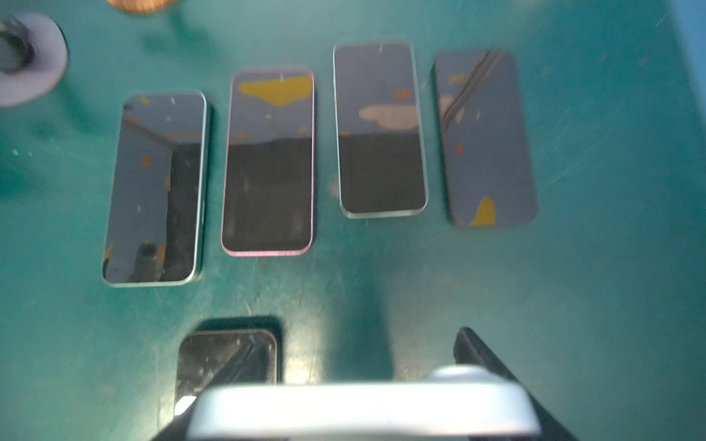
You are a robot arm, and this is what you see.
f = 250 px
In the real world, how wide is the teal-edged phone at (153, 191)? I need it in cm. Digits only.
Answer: 7.6
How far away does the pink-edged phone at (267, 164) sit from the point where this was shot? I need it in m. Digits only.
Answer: 0.204
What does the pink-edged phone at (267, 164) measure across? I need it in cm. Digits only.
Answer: 7.3
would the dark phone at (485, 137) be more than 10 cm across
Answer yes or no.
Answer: No.
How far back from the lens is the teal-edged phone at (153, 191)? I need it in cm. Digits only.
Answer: 20.0
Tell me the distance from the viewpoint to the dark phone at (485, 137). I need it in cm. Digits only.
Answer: 21.2
